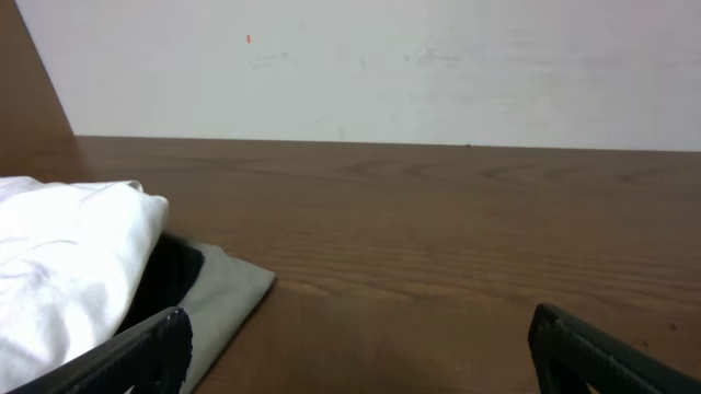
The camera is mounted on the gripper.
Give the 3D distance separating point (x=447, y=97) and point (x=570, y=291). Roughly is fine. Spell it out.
thirty-five centimetres
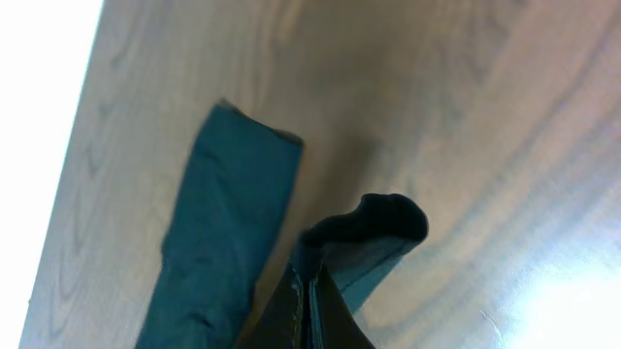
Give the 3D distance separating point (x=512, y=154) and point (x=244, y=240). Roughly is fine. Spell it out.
twenty-six centimetres
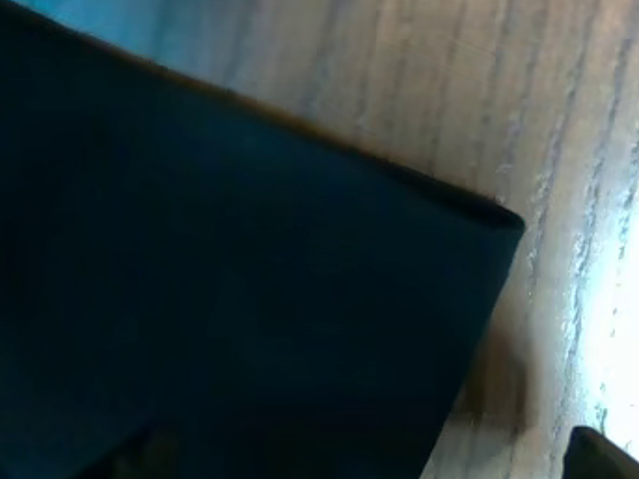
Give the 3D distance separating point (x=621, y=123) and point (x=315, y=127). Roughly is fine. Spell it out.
five centimetres
